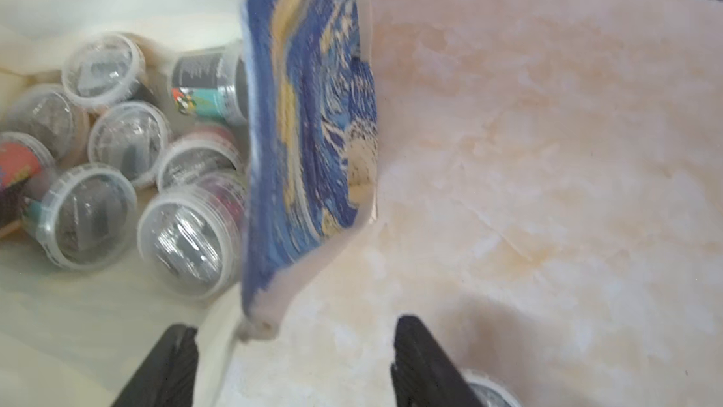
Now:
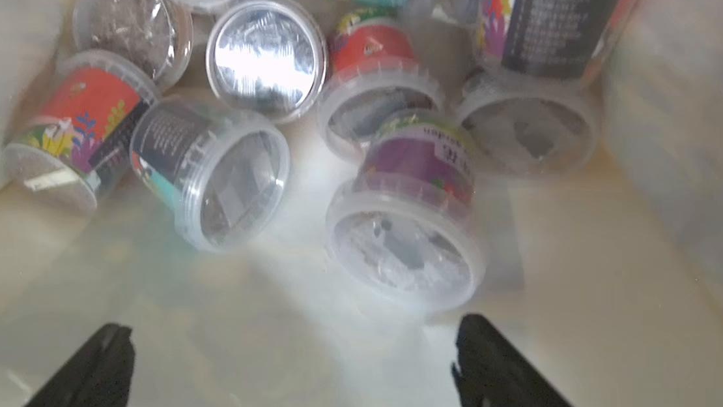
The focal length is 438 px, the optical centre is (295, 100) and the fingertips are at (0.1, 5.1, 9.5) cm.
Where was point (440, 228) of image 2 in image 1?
[211, 221]
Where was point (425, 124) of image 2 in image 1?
[227, 177]
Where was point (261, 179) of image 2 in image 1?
[112, 223]
